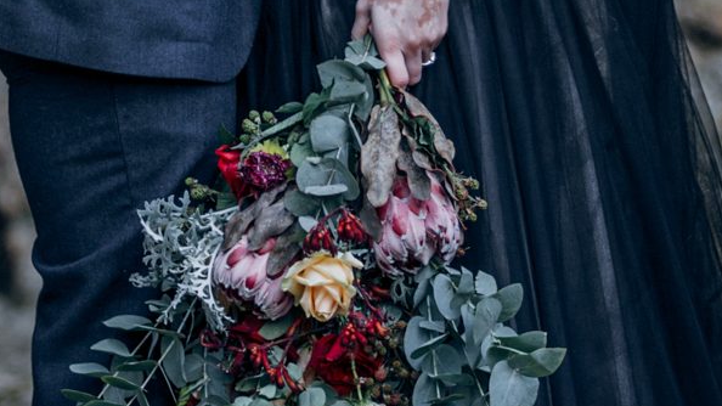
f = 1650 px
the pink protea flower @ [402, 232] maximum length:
0.11 m
